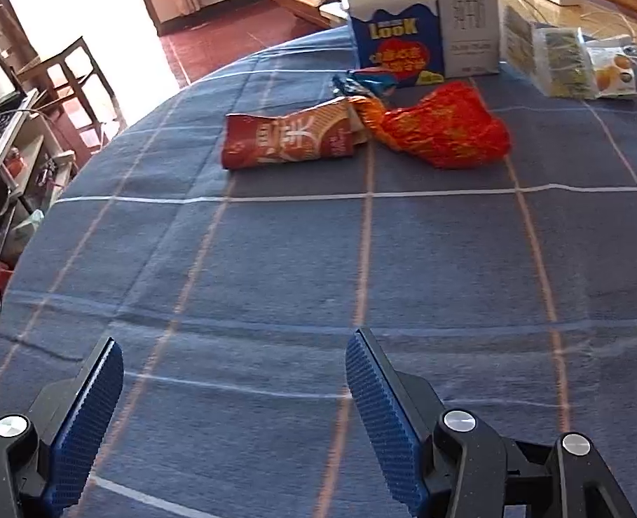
Given point column 433, row 352 and point column 120, row 57, the farther one from the lens is point column 120, row 57.
Given point column 322, row 24 and point column 221, row 190, the farther one from the lens is point column 322, row 24.
The image puts point column 98, row 296 at a depth of 0.220 m.
Point column 26, row 317 sits 0.212 m from the camera.
Point column 144, row 307 appears at a camera distance of 0.212 m.
From point column 144, row 307 to point column 26, row 317 it is 0.080 m.
